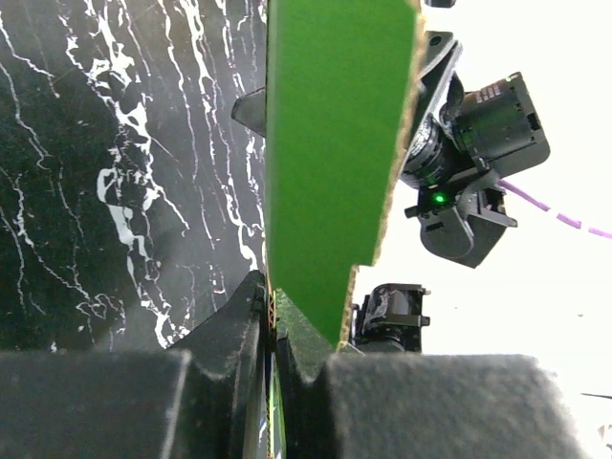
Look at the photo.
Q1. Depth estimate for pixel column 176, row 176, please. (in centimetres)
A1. About 29.6 centimetres from the camera.

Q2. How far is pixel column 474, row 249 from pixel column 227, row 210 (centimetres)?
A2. Estimated: 22.6 centimetres.

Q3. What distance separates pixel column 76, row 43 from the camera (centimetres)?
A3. Its depth is about 21.5 centimetres.

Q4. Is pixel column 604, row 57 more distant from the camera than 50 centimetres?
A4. Yes.

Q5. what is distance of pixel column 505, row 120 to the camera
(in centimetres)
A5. 31.6 centimetres, roughly.

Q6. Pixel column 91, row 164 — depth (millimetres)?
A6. The camera is 223 millimetres from pixel column 91, row 164.

